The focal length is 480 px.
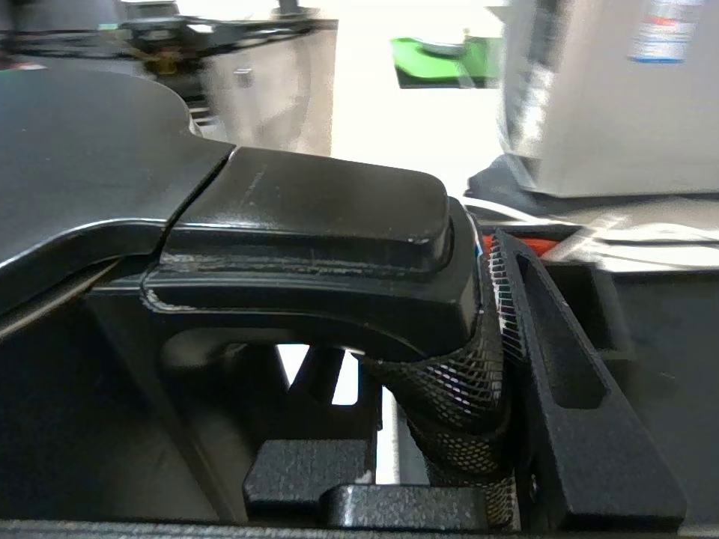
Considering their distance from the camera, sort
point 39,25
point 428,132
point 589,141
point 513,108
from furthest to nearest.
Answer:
1. point 39,25
2. point 428,132
3. point 513,108
4. point 589,141

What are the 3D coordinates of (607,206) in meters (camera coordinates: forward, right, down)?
(0.563, 0.300, -0.075)

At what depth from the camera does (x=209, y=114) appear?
1370 mm

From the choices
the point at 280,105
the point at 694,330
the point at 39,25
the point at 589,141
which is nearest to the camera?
the point at 694,330

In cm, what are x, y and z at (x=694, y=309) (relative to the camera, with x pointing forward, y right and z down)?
(42.2, 30.9, 3.7)

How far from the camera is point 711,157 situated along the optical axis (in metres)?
0.523

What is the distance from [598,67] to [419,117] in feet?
1.269

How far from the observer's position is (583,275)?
1.156 ft

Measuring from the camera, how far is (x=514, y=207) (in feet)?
1.784

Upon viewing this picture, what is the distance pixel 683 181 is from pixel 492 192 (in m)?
0.231

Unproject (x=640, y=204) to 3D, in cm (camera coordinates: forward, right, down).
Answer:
(56.4, 34.3, -7.9)

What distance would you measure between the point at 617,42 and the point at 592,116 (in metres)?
0.073

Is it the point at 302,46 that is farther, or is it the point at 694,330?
the point at 302,46

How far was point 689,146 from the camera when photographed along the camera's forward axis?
513 millimetres

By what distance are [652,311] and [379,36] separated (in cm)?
95.0

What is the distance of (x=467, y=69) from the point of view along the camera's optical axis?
889 millimetres

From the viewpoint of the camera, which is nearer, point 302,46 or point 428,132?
point 428,132

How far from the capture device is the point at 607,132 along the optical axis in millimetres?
499

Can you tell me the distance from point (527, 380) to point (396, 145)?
68.6cm

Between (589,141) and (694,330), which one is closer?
(694,330)

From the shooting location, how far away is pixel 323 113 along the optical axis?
167.6cm

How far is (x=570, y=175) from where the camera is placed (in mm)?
529

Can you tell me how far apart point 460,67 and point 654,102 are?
20.65 inches
